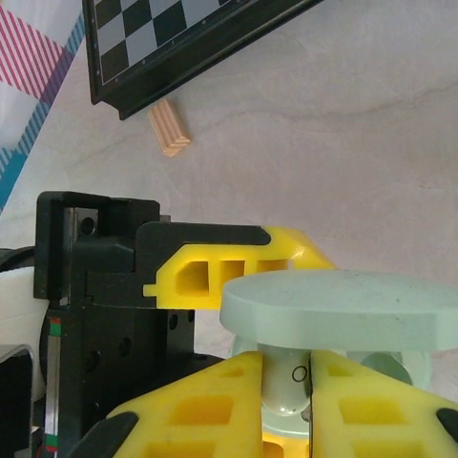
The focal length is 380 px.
(1) After flipping this image so left swaps with right, is the lid located at (346, 310) on the right or left? Format: JSON
Solution: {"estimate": "left"}
(2) Hit the lid located at (346, 310) from its left side, as seen in the image: would it move toward the picture's middle? Format: JSON
Solution: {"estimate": "no"}
